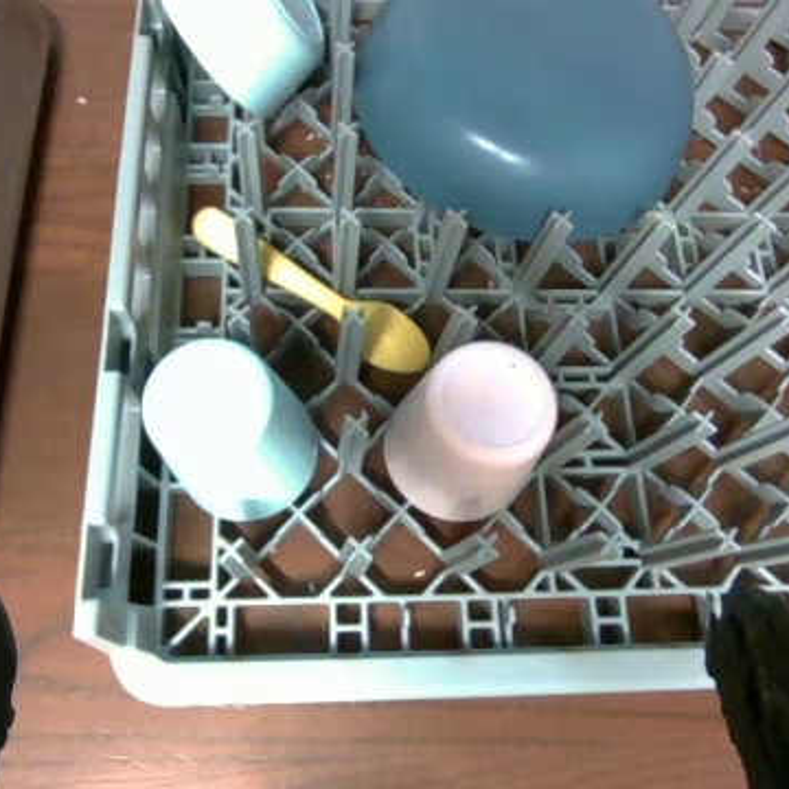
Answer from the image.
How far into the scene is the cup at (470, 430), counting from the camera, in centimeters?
29 centimeters

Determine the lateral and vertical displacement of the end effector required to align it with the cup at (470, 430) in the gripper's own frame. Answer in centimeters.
5 centimeters to the right, 6 centimeters down

